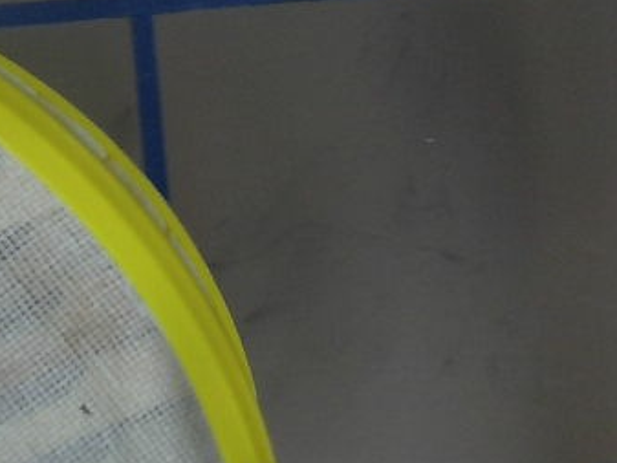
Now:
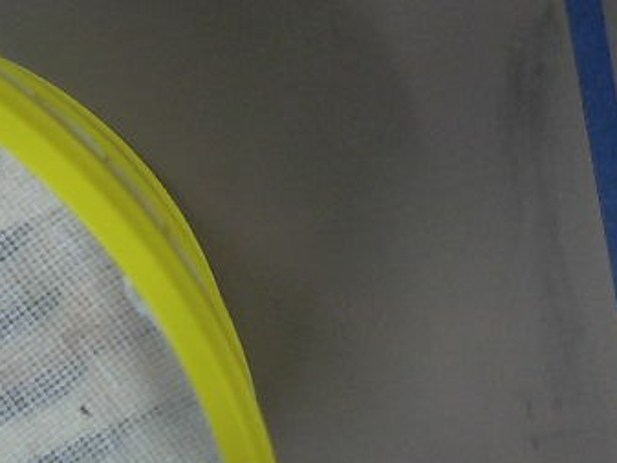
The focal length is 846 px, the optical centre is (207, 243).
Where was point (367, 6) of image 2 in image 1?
hidden
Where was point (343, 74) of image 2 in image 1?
out of view
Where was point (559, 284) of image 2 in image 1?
hidden
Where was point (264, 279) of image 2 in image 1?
out of view
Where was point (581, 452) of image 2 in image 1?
hidden
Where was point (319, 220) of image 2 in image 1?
out of view
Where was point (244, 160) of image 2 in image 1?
out of view
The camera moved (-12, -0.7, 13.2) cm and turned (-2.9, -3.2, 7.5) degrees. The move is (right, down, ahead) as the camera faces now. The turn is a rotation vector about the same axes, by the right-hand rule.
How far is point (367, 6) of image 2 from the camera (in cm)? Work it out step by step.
Same point in image 1: hidden, so can't triangulate
Depth by eye ≈ 23.8 cm
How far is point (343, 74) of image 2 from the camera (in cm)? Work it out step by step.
Same point in image 1: out of view, so can't triangulate
Depth by eye ≈ 24.0 cm
